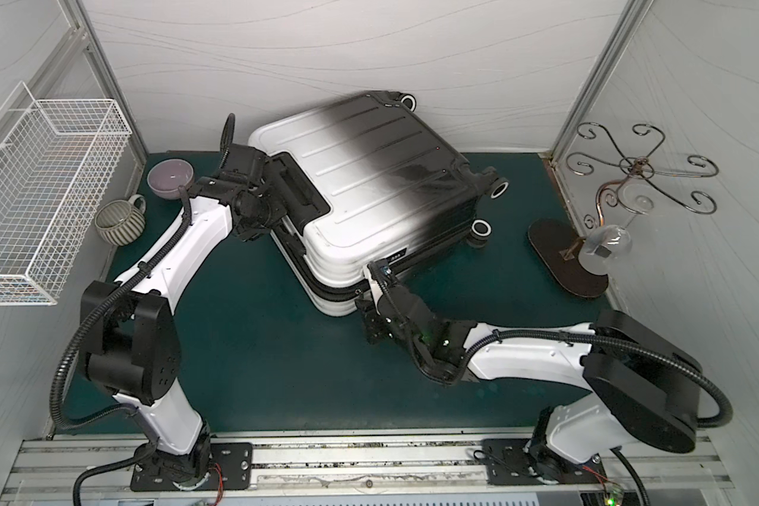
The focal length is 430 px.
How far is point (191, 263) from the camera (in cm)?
55.1
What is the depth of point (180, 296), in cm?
53.1
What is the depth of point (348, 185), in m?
0.848
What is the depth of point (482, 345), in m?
0.587
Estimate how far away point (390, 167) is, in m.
0.895
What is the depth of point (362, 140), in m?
0.947
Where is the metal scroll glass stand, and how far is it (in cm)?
(552, 243), 106.7 cm
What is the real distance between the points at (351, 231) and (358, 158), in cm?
19.2
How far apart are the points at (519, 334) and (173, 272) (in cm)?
44.4
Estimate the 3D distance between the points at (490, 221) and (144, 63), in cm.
91.5
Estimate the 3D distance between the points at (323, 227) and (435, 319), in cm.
25.2
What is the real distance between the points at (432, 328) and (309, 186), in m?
0.350
